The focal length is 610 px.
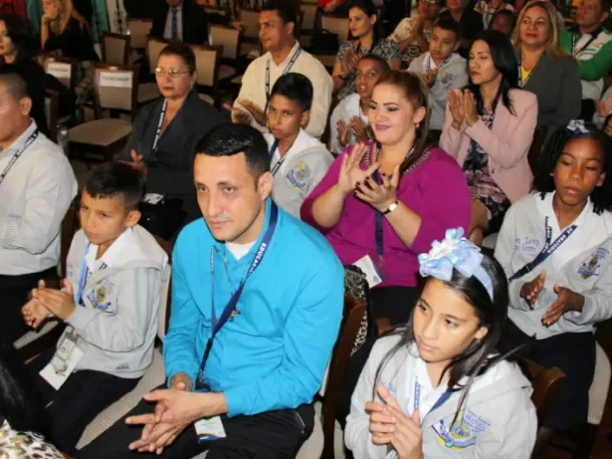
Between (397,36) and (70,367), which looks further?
(397,36)

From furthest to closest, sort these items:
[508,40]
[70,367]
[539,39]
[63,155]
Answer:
[539,39] > [508,40] > [63,155] > [70,367]

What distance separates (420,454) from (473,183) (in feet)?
6.22

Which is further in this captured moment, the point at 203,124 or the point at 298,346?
the point at 203,124

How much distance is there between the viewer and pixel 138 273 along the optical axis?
6.41 ft

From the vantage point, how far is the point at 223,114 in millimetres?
3770

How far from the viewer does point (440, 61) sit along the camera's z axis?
4199mm

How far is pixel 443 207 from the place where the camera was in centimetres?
220

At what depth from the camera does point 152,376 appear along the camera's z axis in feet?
6.78

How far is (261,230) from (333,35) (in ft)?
14.7

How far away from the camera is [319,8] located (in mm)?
6676

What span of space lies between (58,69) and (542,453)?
3974mm

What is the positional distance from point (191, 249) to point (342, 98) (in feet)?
7.99

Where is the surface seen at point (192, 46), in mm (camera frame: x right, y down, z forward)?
(-901, -1453, 4790)

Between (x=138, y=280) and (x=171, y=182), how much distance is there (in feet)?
4.34

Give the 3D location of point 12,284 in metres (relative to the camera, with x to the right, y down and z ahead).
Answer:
(-1.16, 0.22, 2.38)

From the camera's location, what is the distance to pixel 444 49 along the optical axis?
13.6 ft

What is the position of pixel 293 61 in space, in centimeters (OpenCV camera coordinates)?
(-8, -109, 392)

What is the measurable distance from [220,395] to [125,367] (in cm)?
46

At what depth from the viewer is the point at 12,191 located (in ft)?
7.81

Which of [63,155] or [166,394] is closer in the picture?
[166,394]

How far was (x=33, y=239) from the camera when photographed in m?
2.29

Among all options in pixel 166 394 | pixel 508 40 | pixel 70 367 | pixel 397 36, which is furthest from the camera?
pixel 397 36
